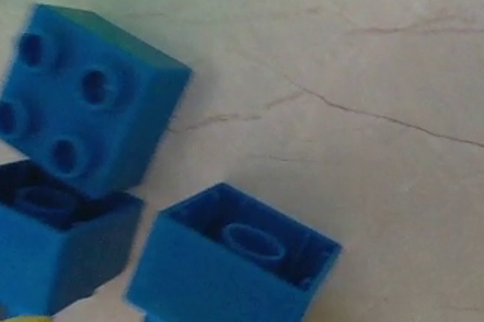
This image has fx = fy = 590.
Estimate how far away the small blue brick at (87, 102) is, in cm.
12.2
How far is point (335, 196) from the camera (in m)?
0.13
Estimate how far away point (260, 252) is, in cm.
12.1
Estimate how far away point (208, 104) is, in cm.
13.6
